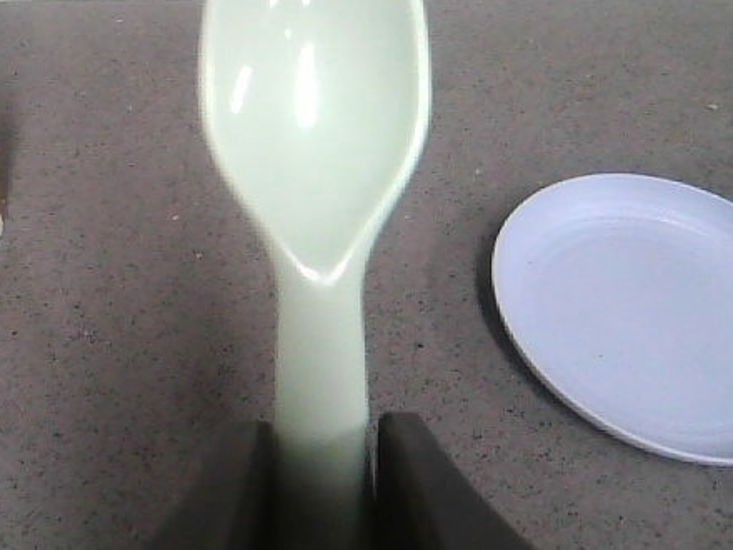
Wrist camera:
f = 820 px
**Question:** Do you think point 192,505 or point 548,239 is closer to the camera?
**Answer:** point 192,505

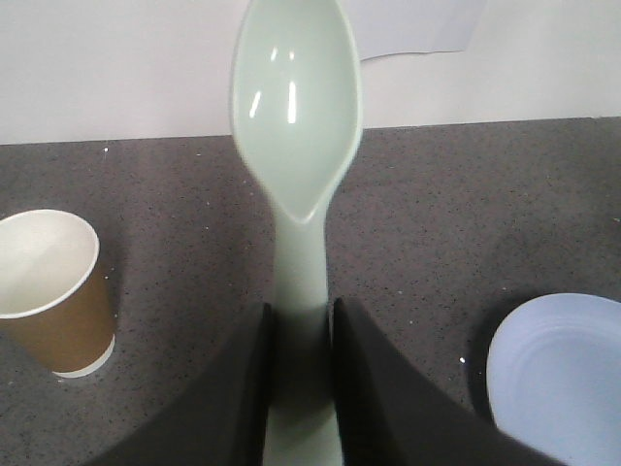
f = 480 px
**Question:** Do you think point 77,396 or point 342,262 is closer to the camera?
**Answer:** point 77,396

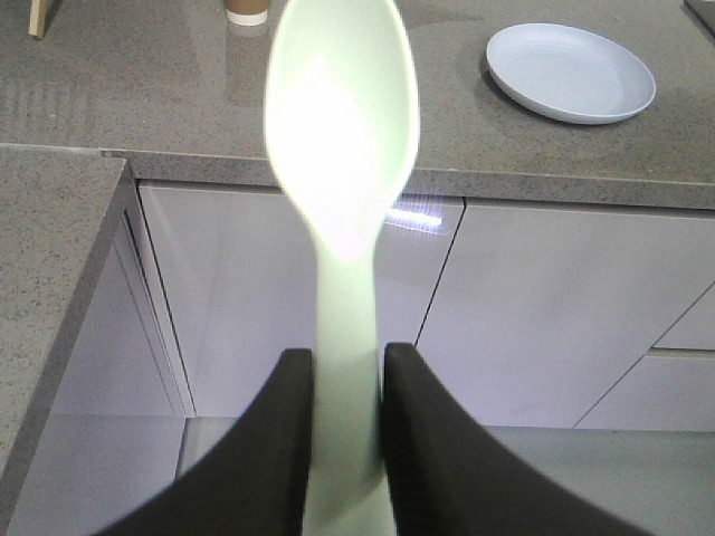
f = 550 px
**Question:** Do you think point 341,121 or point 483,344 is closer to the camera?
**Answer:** point 341,121

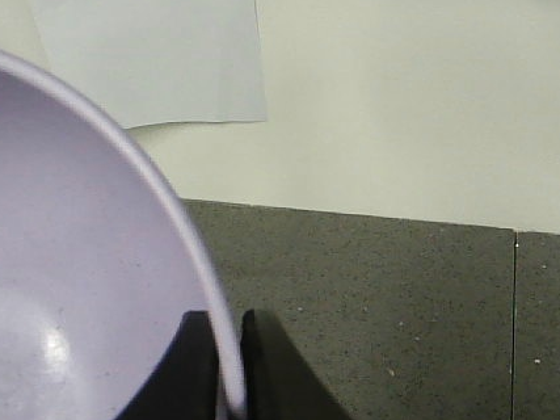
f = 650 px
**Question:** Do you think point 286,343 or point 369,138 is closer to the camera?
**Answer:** point 286,343

